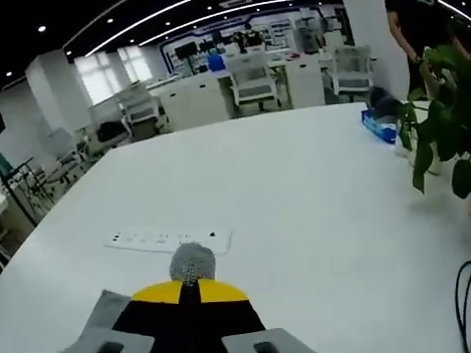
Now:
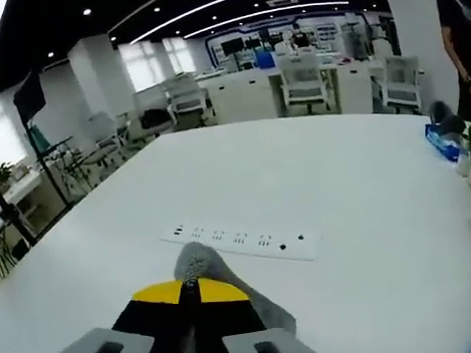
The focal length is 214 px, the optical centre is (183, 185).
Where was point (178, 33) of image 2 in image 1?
[132, 42]
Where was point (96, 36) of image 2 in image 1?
[52, 52]
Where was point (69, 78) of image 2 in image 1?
[27, 96]
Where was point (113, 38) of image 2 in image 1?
[69, 52]
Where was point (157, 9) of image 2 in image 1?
[110, 20]
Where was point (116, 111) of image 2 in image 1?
[75, 126]
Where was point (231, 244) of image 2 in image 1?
[157, 246]
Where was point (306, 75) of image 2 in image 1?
[260, 73]
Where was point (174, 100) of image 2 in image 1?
[128, 111]
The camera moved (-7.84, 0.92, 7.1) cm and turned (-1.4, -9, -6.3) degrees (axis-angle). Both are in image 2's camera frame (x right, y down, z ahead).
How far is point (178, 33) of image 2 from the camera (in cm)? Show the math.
In image 1: (132, 42)
Lens distortion: too large to triangulate
Depth by eye ≈ 534.6 cm
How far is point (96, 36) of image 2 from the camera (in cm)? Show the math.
In image 1: (52, 52)
Lens distortion: too large to triangulate
Depth by eye ≈ 352.7 cm
